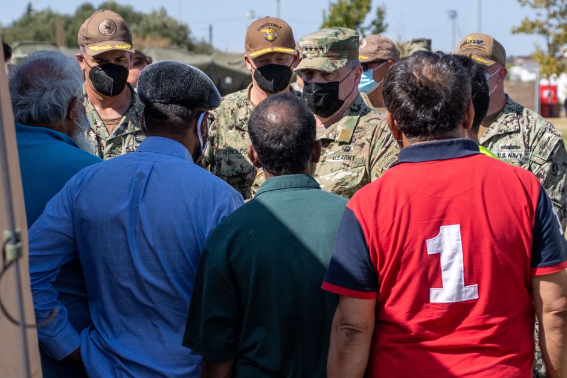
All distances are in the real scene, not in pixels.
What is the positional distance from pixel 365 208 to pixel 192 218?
2.32ft

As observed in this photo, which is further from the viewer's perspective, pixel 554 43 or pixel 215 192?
pixel 554 43

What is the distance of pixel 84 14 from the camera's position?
46.1 meters

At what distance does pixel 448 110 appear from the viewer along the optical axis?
82.1 inches

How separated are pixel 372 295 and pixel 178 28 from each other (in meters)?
45.5

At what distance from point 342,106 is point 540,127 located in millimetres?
1214

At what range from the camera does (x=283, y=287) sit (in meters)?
2.17

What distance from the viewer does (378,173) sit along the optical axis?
3.45m

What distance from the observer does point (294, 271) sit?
85.4 inches

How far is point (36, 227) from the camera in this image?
245 centimetres

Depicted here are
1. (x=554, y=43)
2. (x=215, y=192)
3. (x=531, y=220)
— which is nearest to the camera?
(x=531, y=220)

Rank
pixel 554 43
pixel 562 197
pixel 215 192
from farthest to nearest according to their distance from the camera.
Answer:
pixel 554 43 → pixel 562 197 → pixel 215 192

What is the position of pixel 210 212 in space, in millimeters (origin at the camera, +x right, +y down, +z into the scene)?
(-270, 88, 2422)

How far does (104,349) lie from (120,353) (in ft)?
0.32

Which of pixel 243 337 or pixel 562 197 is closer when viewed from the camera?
pixel 243 337

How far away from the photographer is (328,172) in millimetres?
3541

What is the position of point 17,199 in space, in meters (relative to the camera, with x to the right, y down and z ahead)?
(-0.54, 0.02, 1.34)

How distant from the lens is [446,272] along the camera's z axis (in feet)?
6.48

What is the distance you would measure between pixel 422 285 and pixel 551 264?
40cm

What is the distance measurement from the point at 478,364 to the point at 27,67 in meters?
2.15

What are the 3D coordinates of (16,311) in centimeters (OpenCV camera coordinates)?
(-56, 25, 136)

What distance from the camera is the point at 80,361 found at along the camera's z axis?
8.25ft

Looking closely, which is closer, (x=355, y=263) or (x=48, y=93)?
(x=355, y=263)
